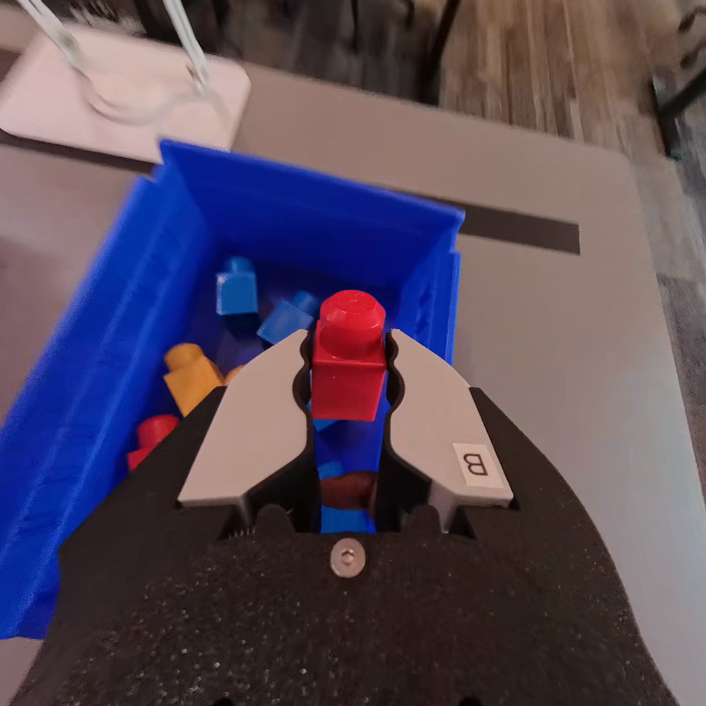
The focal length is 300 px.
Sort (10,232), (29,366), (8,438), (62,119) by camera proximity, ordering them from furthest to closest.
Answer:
(62,119), (10,232), (29,366), (8,438)

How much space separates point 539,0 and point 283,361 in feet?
9.74

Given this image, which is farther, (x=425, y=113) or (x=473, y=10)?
(x=473, y=10)

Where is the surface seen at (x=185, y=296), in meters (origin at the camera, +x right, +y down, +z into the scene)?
(-0.138, -0.047, 0.245)

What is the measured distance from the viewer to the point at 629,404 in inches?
11.64

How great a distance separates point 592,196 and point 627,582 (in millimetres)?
418

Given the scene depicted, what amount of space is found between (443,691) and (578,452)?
0.31 metres

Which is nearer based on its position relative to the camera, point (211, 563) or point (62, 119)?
point (211, 563)

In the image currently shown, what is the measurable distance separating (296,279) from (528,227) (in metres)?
0.28

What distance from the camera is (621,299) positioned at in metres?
0.33

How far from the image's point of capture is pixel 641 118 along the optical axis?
158.8 centimetres

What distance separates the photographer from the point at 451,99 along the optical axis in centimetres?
144.8

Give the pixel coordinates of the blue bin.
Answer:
(114, 324)

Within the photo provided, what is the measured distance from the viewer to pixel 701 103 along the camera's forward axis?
1.69m

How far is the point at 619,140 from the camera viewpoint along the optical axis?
1.51 metres

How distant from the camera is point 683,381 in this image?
3.767 feet

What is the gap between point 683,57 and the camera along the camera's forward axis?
1794 mm

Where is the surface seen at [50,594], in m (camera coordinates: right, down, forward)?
(-0.170, 0.135, 0.166)

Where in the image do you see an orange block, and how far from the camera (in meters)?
[191,376], 0.217 meters
